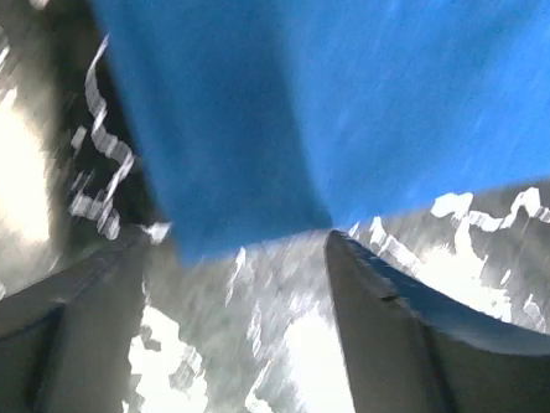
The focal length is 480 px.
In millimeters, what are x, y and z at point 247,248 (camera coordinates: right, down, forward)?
(-10, 14, 168)

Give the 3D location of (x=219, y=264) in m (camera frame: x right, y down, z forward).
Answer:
(-0.019, 0.020, 0.167)

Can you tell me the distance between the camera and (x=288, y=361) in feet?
0.628

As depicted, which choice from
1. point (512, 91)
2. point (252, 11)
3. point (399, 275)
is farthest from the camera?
point (512, 91)

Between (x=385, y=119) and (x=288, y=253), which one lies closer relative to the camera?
(x=385, y=119)

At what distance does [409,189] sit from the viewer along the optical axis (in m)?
0.163

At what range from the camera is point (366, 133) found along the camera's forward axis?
15.2 centimetres

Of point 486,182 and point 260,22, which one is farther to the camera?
point 486,182

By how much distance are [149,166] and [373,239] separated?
0.284 feet

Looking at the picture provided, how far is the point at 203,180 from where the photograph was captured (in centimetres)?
14.9

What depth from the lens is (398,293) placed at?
0.098 meters

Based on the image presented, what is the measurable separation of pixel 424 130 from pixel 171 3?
8.6cm

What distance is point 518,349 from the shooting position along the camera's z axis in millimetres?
67

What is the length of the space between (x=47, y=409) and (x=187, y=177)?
0.272 feet

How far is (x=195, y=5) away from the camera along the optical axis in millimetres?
129

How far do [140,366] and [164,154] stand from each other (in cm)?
8.0

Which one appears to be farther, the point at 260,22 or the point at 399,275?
the point at 260,22

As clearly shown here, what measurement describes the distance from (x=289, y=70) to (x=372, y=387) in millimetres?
87

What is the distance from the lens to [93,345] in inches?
3.96

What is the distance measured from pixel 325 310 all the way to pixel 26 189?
4.48 inches

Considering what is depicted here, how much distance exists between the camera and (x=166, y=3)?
0.418ft

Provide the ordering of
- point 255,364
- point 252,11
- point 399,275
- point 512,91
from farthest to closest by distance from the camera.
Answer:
1. point 255,364
2. point 512,91
3. point 252,11
4. point 399,275

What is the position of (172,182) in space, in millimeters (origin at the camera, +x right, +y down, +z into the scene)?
(-32, -7, 148)
